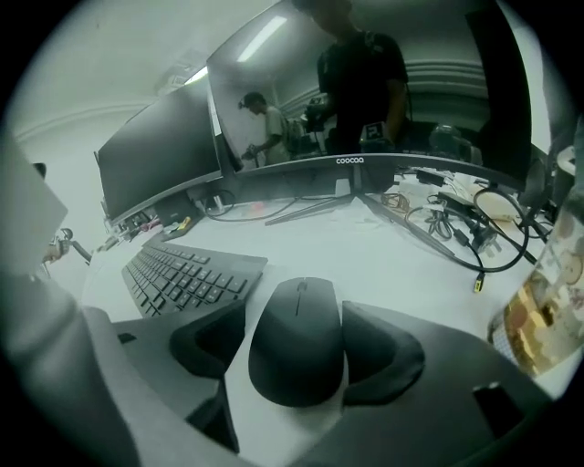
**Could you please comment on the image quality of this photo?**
The image has a greenish tint, strong fisheye distortion and dark corners.

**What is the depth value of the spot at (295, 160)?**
0.245 metres

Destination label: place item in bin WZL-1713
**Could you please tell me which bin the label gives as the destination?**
Bin WZL-1713

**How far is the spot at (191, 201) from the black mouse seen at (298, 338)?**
0.556 metres

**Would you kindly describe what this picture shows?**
A wide-angle view from a gripper shows a dark mouse between its fingers on a white desk, with a keyboard, two monitors, tangled cables and a clear container with amber-coloured contents nearby.

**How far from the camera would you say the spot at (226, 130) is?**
0.281 metres

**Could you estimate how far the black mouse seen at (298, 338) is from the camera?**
0.080 metres

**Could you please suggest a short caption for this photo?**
A gripper reaches around a computer mouse on a cluttered desk.

